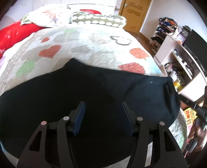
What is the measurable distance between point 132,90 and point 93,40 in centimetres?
26.1

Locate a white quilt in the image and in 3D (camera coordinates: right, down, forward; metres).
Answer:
(90, 42), at (-0.048, -0.168, 0.288)

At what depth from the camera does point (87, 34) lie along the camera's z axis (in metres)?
0.327

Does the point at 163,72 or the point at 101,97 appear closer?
the point at 101,97

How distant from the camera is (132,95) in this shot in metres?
0.164

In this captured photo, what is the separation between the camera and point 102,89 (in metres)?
0.159

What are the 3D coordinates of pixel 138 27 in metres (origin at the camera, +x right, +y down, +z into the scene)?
(1.308, -2.119, 2.142)

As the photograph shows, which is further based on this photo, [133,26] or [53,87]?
[133,26]

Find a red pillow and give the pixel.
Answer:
(15, 33)

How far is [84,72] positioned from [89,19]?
0.504 metres

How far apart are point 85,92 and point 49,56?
0.638ft

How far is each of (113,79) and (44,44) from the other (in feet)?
1.105

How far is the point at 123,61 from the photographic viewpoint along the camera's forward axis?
239mm

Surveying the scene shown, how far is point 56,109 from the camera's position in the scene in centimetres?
11.8

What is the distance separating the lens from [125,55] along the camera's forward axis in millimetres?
256

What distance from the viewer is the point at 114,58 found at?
0.783ft

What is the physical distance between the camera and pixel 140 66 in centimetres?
24.2

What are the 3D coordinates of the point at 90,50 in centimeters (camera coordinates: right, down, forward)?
(-4.2, -11.5, 25.2)

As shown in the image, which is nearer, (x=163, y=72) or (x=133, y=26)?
(x=163, y=72)

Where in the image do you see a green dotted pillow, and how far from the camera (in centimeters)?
[98, 20], 43.4 centimeters
